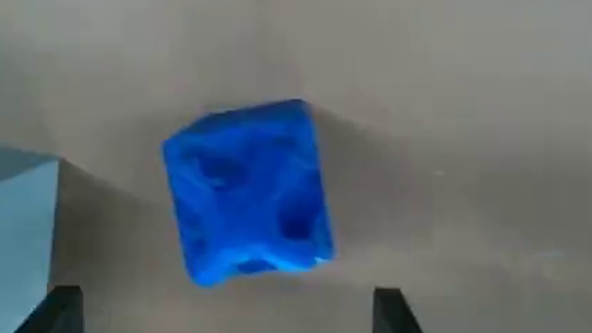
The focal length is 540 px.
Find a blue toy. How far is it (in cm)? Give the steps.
Position in the image: (243, 166)
Endpoints: (176, 207), (321, 181)
Size in pixels = √((321 - 176)² + (207 - 181)²) = 147 px
Physical size ≈ 4.1 cm
Distance from the camera = focal length × physical size / size in pixels = 540 × 4.1 / 147 = 15.1 cm
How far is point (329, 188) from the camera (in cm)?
22.4
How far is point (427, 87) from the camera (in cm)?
21.6
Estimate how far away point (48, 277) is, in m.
0.235
